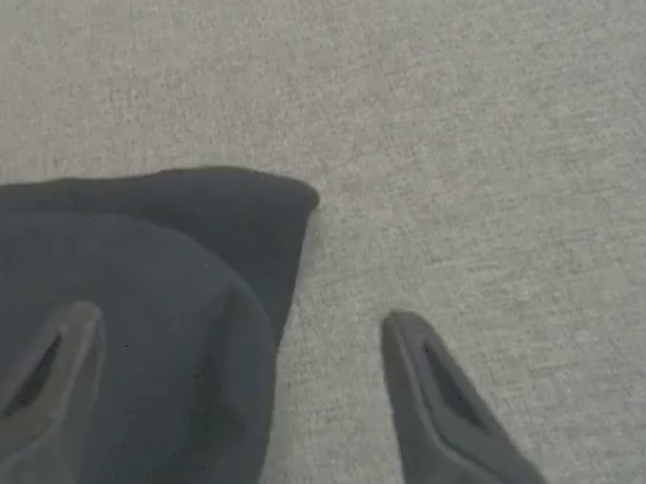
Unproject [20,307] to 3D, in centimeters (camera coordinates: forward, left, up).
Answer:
(15.1, 6.8, -1.5)

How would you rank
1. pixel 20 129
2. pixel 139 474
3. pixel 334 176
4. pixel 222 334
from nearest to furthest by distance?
pixel 139 474, pixel 222 334, pixel 334 176, pixel 20 129

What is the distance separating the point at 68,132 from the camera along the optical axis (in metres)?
0.233

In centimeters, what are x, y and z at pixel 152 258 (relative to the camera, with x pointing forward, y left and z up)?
(16.1, 3.9, -0.4)

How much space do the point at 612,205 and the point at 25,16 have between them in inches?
9.22

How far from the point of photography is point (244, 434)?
5.88 inches

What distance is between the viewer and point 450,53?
23.4 centimetres

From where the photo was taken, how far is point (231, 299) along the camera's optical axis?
0.526 ft

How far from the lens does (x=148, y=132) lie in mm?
228

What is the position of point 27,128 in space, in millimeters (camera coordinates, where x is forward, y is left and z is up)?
(238, 103, 40)

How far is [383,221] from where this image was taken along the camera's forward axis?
0.196 m

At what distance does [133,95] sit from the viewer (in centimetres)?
24.1

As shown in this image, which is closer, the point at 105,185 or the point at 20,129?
the point at 105,185

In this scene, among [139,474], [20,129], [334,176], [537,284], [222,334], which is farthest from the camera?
[20,129]

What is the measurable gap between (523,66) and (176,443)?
0.155 meters

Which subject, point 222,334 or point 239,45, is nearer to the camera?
point 222,334

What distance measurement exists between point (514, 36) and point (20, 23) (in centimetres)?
19.2

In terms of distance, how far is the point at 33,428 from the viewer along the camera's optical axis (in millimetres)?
78

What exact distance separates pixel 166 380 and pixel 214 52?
0.142 m

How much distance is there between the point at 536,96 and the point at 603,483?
11.2 centimetres

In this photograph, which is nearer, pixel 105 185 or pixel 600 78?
pixel 105 185

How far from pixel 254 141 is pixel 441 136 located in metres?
0.055

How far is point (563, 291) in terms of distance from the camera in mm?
180
